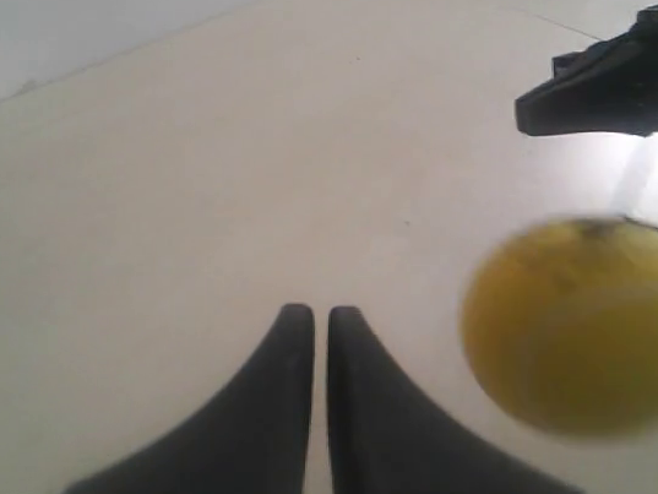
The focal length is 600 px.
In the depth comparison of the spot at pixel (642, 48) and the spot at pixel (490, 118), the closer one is the spot at pixel (642, 48).
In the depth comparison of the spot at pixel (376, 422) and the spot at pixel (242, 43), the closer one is the spot at pixel (376, 422).
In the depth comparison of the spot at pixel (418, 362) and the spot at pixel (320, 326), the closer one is the spot at pixel (320, 326).
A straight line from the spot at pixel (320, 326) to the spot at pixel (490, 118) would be 574mm long.
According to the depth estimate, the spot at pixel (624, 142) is 612mm from the camera.
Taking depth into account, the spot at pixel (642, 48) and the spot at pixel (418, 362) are 231mm apart.
